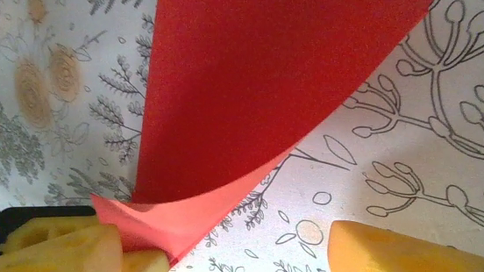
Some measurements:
how far up or down should you move the gripper, in its own frame, to line up on the red paper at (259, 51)? Tell me briefly.
Looks like 1.8 in up.
How far ahead along the tool axis is the red paper from the TCP? Tell me briefly.
Something like 1.1 in.
Need to know: does aligning with the red paper require a leftward move of the jaws? Reply YES or NO.
NO
